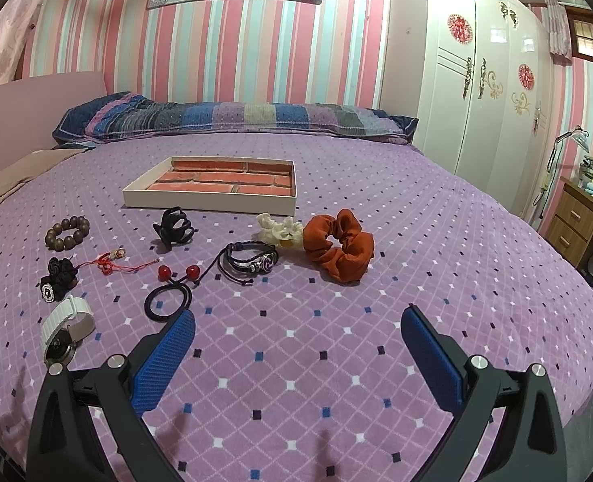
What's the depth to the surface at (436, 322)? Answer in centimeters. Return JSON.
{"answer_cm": 22.7}

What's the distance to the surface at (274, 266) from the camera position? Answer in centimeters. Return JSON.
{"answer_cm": 29.8}

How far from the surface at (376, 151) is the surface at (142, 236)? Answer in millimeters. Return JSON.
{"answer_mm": 946}

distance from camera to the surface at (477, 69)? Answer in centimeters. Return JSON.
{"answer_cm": 100.3}

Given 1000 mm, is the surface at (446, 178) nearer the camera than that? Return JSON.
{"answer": true}

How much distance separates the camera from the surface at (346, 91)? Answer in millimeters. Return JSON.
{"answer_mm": 1648}

